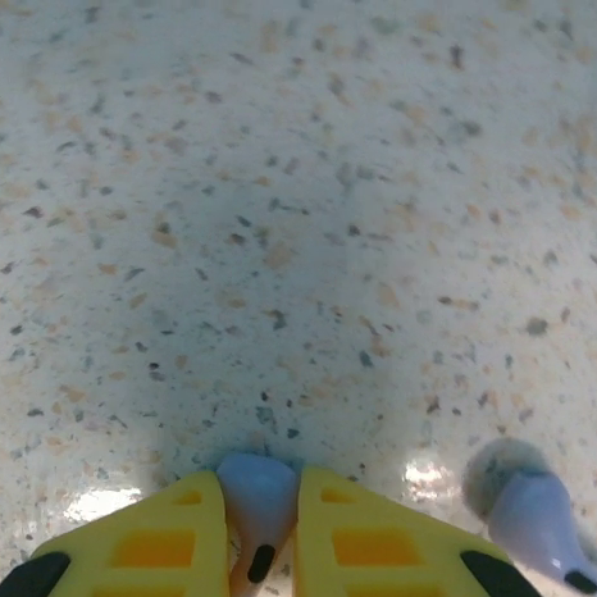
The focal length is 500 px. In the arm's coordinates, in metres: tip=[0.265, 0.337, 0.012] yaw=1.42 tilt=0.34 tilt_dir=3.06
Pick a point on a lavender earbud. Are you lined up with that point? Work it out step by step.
Lavender earbud: at (259, 492)
Spot straight below the gripper: (261, 498)
Gap right in the image ~ -0.001 m
Gap up in the image ~ 0.005 m
Image right, in the arm's axes = (cos(yaw), sin(yaw)) = (cos(1.42), sin(1.42)) = (0.150, 0.989)
Image up, in the arm's axes = (-sin(yaw), cos(yaw)) = (-0.989, 0.150)
Move = gap right * image right + gap up * image up = -0.001 * (0.150, 0.989) + 0.005 * (-0.989, 0.150) = (-0.005, 0.000) m
Target = tip + move = (0.265, 0.337) + (-0.005, 0.000) = (0.260, 0.337) m
Length of the move = sqrt((-0.005)**2 + 0.000**2) = 0.005 m
Lined up (within 0.02 m)? 0.005 < 0.02, so yes
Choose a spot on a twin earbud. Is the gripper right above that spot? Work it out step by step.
Twin earbud: at (534, 514)
Spot straight below the gripper: (261, 498)
Gap right in the image ~ 0.046 m
Gap up in the image ~ 0.001 m
Image right, in the arm's axes = (cos(yaw), sin(yaw)) = (cos(1.42), sin(1.42)) = (0.150, 0.989)
Image up, in the arm's axes = (-sin(yaw), cos(yaw)) = (-0.989, 0.150)
Move = gap right * image right + gap up * image up = 0.046 * (0.150, 0.989) + 0.001 * (-0.989, 0.150) = (0.006, 0.046) m
Target = tip + move = (0.265, 0.337) + (0.006, 0.046) = (0.271, 0.383) m
Length of the move = sqrt(0.006**2 + 0.046**2) = 0.046 m
Lined up (within 0.02 m)? 0.046 >= 0.02, so no
